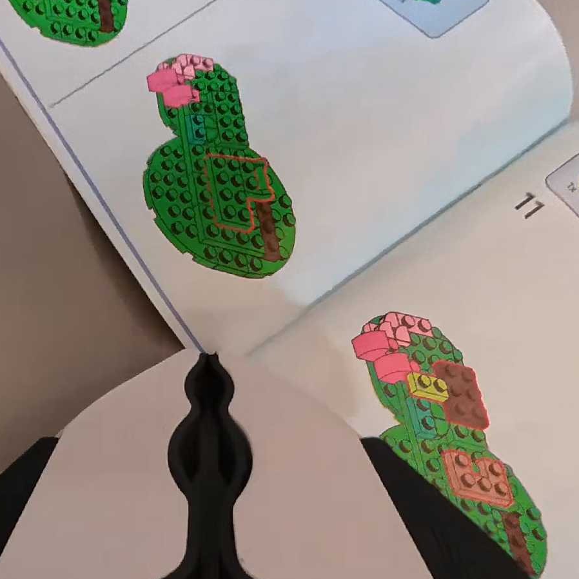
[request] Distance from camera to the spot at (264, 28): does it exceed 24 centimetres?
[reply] No
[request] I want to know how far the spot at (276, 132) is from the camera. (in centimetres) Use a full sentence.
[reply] The range from the camera to the spot at (276, 132) is 16.7 centimetres.
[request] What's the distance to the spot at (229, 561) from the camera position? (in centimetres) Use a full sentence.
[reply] Measured from the camera, the spot at (229, 561) is 6.6 centimetres away.
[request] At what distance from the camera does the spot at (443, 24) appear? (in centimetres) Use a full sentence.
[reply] The distance between the lens and the spot at (443, 24) is 18.3 centimetres.
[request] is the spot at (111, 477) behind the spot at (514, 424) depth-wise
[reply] No
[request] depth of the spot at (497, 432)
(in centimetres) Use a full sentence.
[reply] The spot at (497, 432) appears at a camera distance of 14.3 centimetres.
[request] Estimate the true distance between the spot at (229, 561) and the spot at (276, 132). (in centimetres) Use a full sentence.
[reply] In the real scene, the spot at (229, 561) and the spot at (276, 132) are separated by 13.0 centimetres, point to point.
